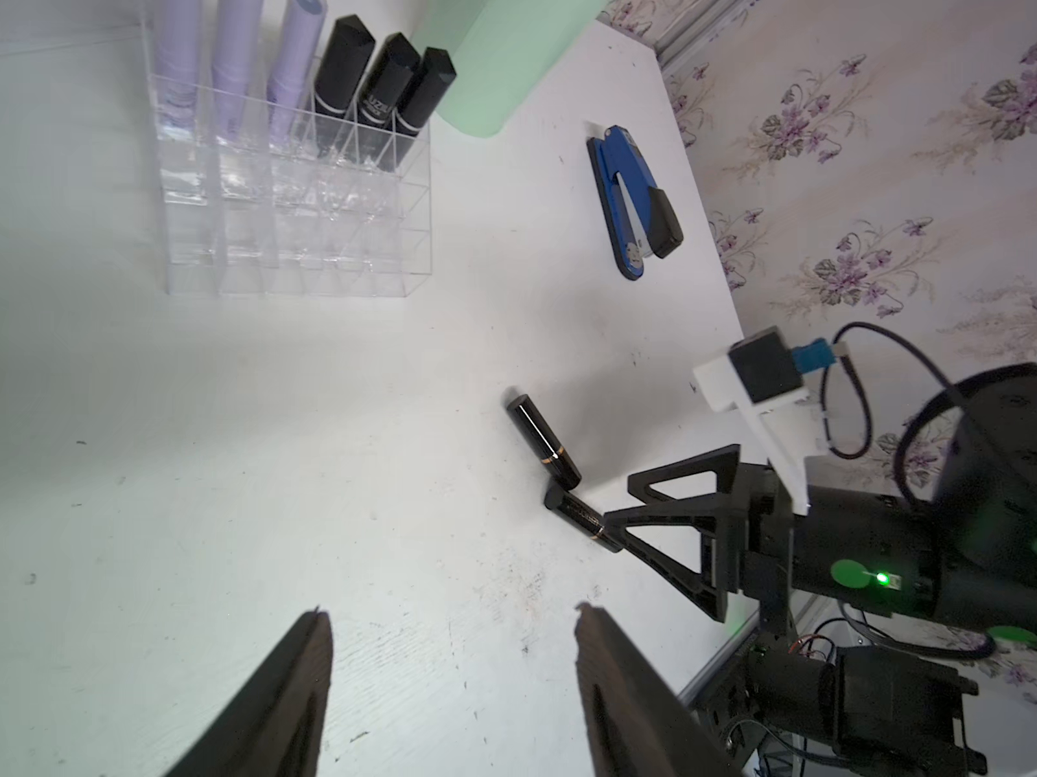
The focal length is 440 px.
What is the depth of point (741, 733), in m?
0.395
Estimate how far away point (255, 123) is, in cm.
23.3
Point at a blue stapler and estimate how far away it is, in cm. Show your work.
Position in the image: (644, 230)
Endpoints: (604, 137), (651, 253)
Size in pixels = √((651 - 604)² + (253 - 137)²) = 125 px
Actual size ≈ 13.6 cm
Depth = focal length · actual size / size in pixels = 440 · 13.6 / 125 = 47.9 cm
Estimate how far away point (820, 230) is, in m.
0.608
